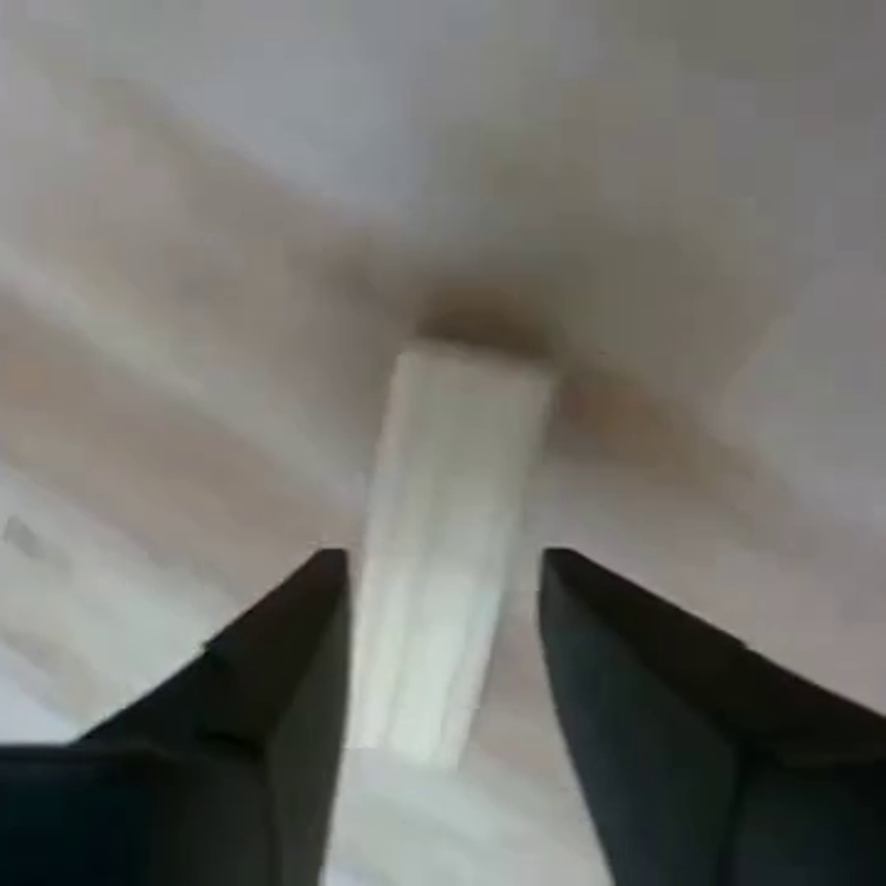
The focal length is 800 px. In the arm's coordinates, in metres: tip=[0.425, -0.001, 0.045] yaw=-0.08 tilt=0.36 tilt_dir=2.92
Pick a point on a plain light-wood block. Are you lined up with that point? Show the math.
Plain light-wood block: at (454, 495)
Where the gripper would land: (480, 530)
Offset right in the image ~ -0.004 m
Offset up in the image ~ 0.006 m
Image right, in the arm's axes = (cos(yaw), sin(yaw)) = (cos(-0.08), sin(-0.08)) = (0.997, -0.080)
Image up, in the arm's axes = (-sin(yaw), cos(yaw)) = (0.080, 0.997)
Move = offset right * image right + offset up * image up = -0.004 * (0.997, -0.080) + 0.006 * (0.080, 0.997) = (-0.004, 0.006) m
Target = tip + move = (0.425, -0.001) + (-0.004, 0.006) = (0.421, 0.005) m
Length of the move = sqrt((-0.004)**2 + 0.006**2) = 0.007 m
Lined up (within 0.02 m)? 0.007 < 0.02, so yes
